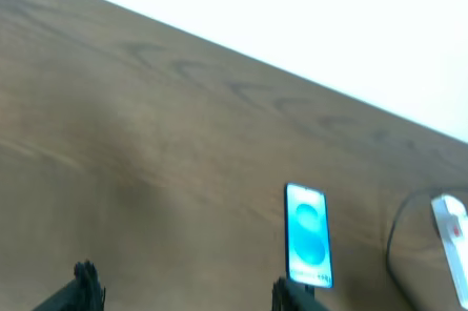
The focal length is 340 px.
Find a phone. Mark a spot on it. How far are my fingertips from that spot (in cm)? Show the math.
Where the fingertips would meet: at (184, 296), depth ~ 9.5 cm
Phone: at (307, 232), depth ~ 52.5 cm
Ahead = object depth - fingertip depth = 52.5 - 9.5 = 43.0 cm
Right of the fingertips ~ 18.5 cm
Down from the fingertips ~ 5.5 cm
Distance = sqrt(ahead**2 + right**2 + down**2) = sqrt(43.0**2 + 18.5**2 + 5.5**2) = 47.1 cm
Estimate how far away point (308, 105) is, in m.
0.676
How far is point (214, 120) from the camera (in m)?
0.572
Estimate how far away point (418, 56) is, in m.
0.632
